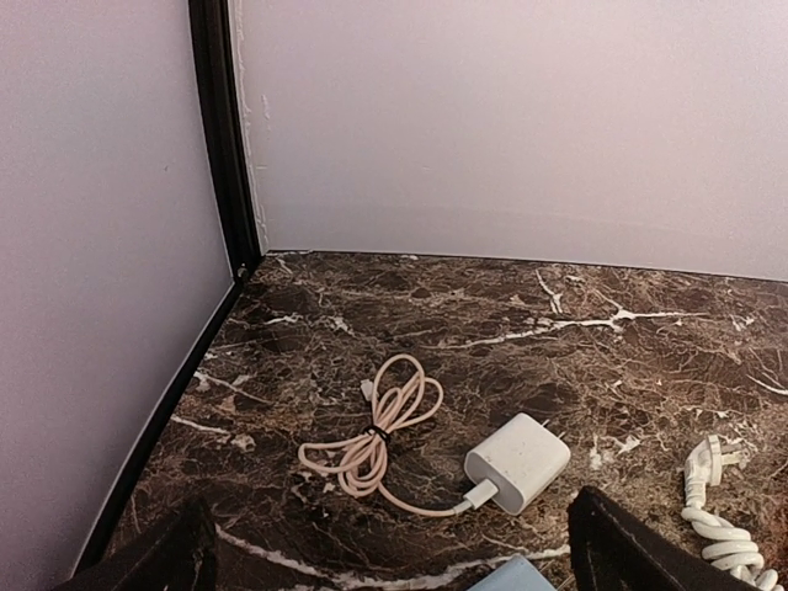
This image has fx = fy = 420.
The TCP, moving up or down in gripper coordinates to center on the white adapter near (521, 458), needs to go 72 mm down.
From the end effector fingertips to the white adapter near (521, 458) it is 133 mm.
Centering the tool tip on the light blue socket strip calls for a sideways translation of 56 mm right.
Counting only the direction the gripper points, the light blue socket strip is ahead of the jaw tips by 26 mm.
